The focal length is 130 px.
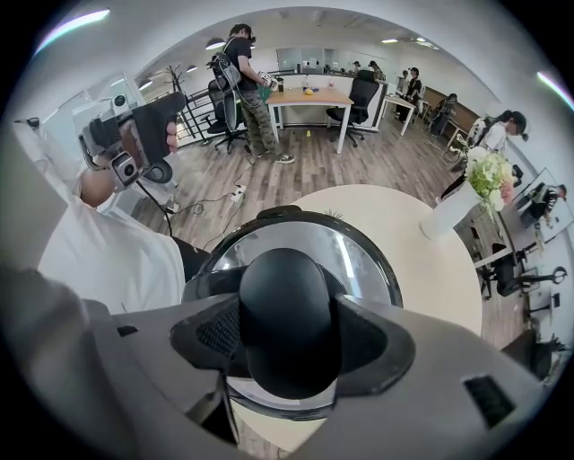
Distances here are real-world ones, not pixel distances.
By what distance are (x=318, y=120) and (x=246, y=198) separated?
2189 millimetres

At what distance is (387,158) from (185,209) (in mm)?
3107

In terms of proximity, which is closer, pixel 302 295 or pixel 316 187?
pixel 302 295

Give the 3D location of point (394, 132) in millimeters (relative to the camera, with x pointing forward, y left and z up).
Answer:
(2263, -2438, 2247)

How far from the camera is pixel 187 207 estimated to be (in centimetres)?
153.3

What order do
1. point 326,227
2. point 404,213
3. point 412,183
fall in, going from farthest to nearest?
point 412,183 > point 404,213 > point 326,227

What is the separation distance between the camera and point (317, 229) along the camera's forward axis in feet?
0.48

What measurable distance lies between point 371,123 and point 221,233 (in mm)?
3386

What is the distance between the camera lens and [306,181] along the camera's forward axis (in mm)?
1584

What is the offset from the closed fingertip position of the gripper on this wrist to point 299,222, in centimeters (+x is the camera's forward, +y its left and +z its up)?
(4.3, -1.8, 6.1)

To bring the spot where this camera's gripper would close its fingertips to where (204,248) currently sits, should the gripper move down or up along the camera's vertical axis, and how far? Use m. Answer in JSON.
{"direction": "down", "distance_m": 0.145}

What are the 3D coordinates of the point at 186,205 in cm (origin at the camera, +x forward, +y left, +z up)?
(156.0, 138.6, 32.2)

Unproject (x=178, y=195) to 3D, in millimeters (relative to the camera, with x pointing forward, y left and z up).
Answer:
(1686, 1697, 514)

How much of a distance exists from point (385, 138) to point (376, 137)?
227mm

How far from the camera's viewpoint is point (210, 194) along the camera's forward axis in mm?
1601

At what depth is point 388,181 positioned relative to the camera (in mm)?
1513

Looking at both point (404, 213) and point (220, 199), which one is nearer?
point (404, 213)

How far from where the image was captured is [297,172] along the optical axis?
1.67 meters

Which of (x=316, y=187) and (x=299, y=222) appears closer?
(x=299, y=222)

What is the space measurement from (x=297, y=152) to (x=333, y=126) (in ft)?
4.02

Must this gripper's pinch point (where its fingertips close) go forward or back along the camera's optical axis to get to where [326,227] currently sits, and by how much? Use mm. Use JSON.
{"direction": "forward", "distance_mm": 40}

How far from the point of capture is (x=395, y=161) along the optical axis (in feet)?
5.68

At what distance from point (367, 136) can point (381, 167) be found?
1.05 m

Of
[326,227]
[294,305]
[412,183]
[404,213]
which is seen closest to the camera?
[294,305]

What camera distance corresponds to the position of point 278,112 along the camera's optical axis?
2098 millimetres

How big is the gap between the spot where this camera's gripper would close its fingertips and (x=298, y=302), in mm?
24

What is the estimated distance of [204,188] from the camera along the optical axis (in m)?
1.68
